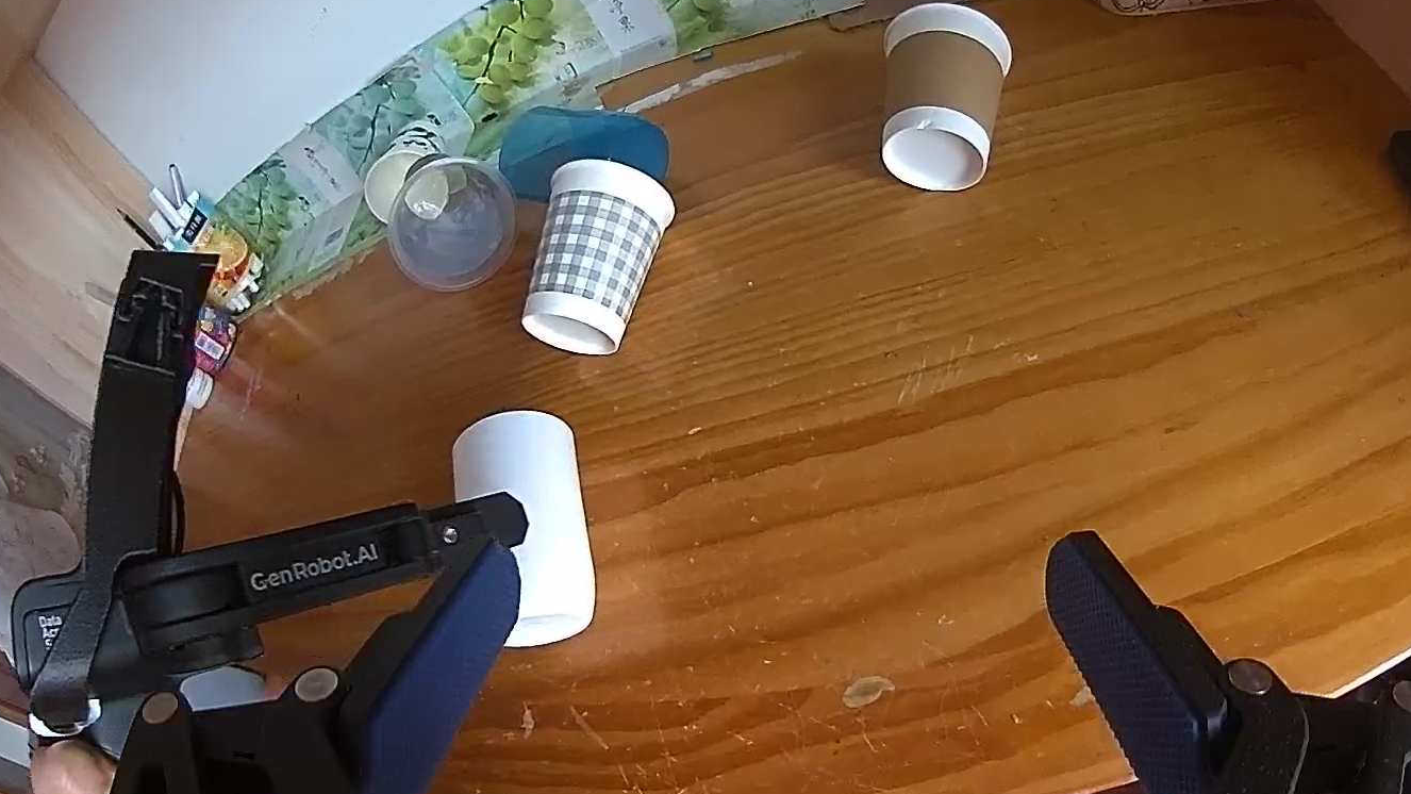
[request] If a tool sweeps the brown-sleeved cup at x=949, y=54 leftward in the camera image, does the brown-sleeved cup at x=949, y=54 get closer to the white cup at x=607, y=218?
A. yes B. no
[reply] A
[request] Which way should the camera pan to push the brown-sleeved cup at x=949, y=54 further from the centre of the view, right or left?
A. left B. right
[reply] A
